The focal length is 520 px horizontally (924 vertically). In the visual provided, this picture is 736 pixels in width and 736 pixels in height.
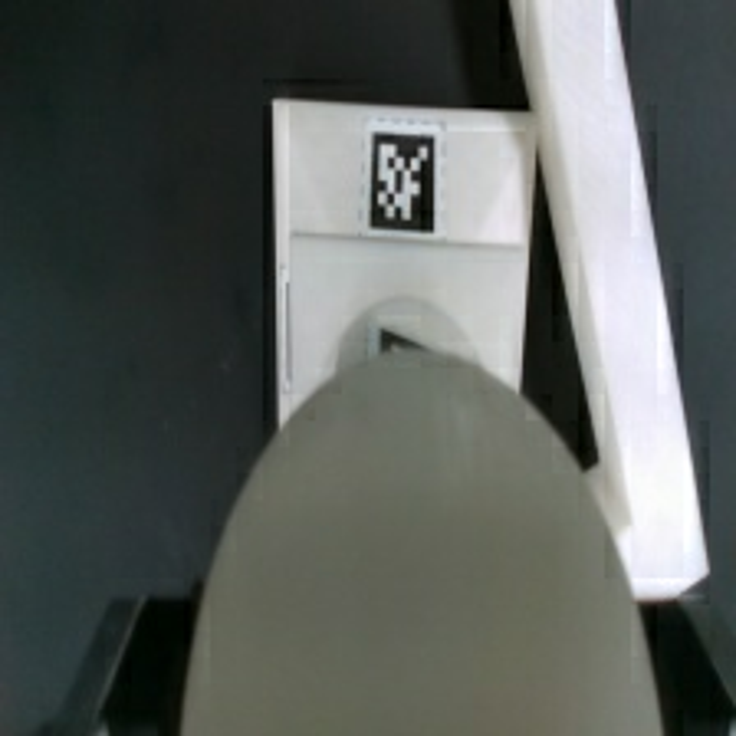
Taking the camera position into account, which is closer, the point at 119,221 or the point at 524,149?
the point at 524,149

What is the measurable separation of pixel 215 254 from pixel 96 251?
4.4 centimetres

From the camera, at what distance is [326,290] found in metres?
0.175

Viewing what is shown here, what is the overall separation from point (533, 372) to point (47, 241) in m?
0.180

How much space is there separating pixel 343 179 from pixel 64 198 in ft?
0.339

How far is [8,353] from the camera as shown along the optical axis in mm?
198

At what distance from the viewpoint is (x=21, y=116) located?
0.606 feet

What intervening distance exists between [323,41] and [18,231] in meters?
0.120

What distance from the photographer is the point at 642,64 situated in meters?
0.170

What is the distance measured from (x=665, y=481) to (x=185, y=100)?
0.172m

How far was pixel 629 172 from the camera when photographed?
0.480 ft

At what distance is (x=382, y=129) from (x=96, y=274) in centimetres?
11.0

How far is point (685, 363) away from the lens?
0.606ft

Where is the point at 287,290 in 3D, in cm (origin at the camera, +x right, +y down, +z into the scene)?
(-2.9, -1.4, 17.8)

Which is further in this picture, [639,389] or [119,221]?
[119,221]

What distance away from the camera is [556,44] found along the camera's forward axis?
142mm

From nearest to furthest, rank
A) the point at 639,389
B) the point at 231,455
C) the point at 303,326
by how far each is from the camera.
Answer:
the point at 639,389
the point at 303,326
the point at 231,455

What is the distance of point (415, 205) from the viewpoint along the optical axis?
168mm

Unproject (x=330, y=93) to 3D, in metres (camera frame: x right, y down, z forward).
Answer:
(-0.015, -0.051, 0.177)

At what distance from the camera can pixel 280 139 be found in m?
0.173

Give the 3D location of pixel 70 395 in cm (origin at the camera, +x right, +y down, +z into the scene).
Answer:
(-11.6, 0.7, 20.0)

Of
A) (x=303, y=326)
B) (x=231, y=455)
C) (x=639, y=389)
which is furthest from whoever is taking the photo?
(x=231, y=455)
